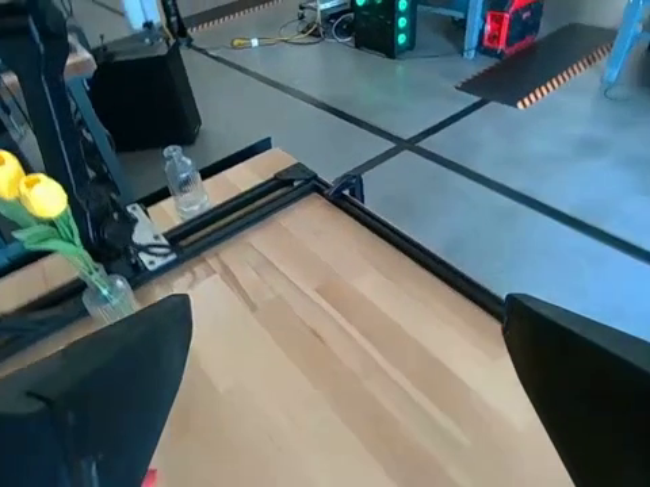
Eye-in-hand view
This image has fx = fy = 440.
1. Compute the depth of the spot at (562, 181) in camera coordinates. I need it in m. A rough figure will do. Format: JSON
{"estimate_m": 2.13}
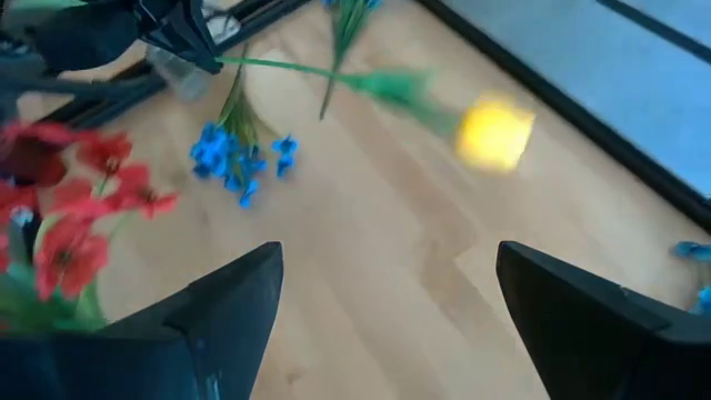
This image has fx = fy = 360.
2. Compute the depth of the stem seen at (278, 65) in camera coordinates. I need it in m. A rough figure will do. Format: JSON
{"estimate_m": 0.63}
